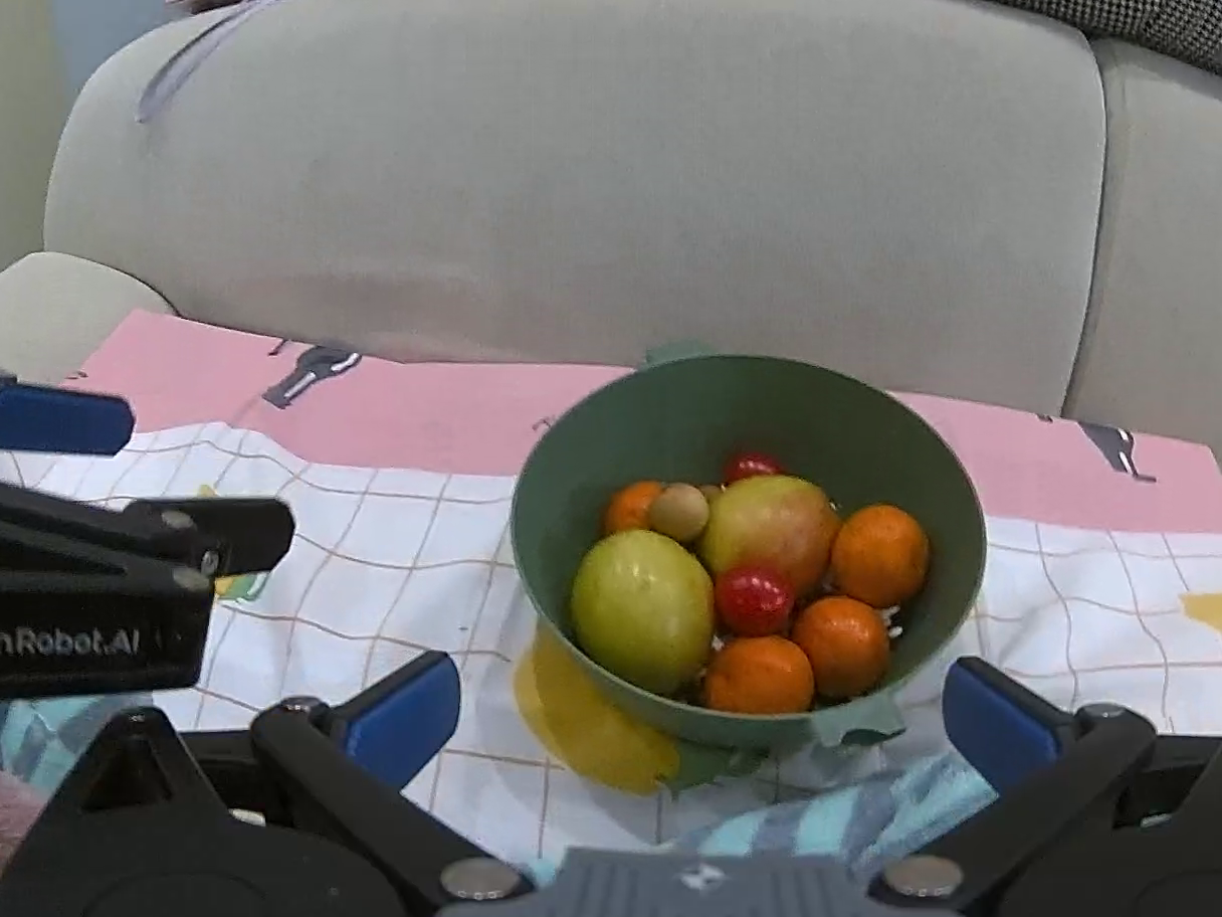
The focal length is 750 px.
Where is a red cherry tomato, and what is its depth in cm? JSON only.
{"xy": [752, 596], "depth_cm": 31.1}
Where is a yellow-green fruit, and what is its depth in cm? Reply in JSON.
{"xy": [640, 596], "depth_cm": 30.2}
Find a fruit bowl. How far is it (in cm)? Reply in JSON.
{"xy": [673, 419], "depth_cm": 37.6}
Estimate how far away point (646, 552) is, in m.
0.313
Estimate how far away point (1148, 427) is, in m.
0.497
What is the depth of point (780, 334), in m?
0.498
